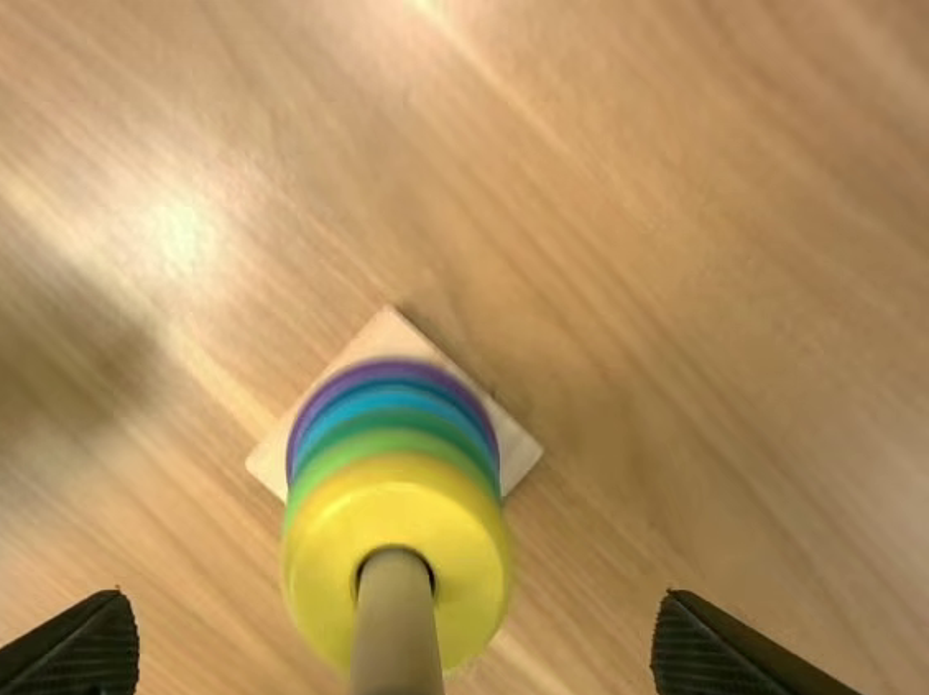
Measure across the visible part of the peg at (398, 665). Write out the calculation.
True size ≈ 1.4 cm
Edges: (351, 665), (439, 665)
Apparent size = 439 − 351 = 88 px
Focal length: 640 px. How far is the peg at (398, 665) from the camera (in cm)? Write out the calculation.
Distance = focal length × true size ÷ apparent size = 640 × 1.4 ÷ 88 = 10.2 cm
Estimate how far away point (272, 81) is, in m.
0.247
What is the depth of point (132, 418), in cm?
26.5
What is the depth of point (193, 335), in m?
0.261
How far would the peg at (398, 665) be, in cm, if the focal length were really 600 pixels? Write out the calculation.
Distance = focal length × true size ÷ apparent size = 600 × 1.4 ÷ 88 = 9.5 cm
